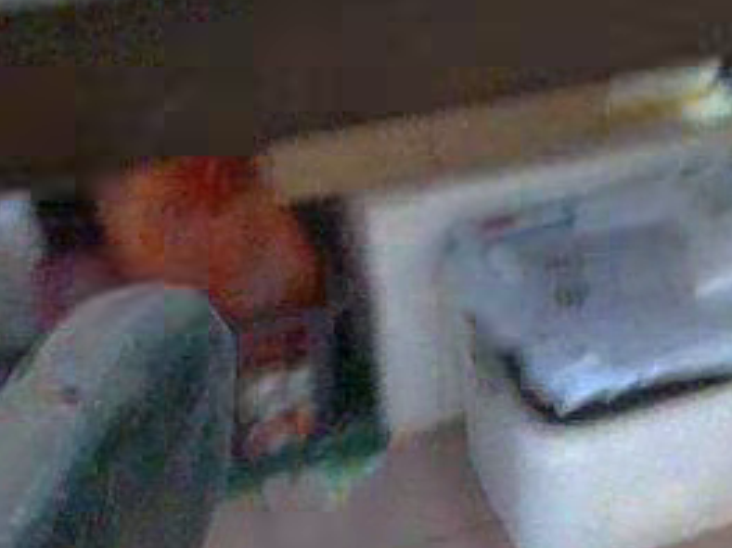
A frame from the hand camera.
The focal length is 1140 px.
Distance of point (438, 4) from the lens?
37.9 cm
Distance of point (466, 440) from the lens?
108.6 cm
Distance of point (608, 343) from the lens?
81.8 cm
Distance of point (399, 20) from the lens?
37.9 cm
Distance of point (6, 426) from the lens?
7.7 cm
